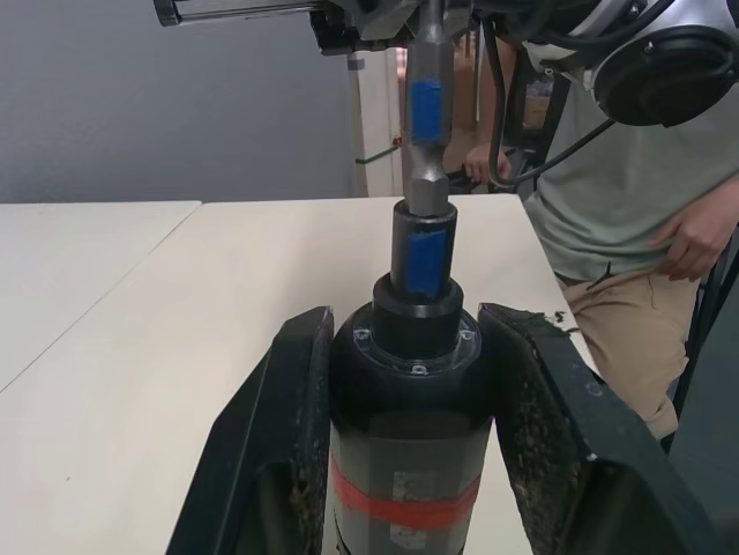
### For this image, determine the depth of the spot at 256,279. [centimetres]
Around 40.4 centimetres

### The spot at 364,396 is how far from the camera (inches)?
Around 3.1 inches

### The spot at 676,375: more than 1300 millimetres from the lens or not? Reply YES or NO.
NO

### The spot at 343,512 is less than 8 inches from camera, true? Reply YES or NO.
YES

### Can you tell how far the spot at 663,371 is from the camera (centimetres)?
Around 76.3 centimetres

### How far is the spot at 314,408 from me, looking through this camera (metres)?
Around 0.066 metres

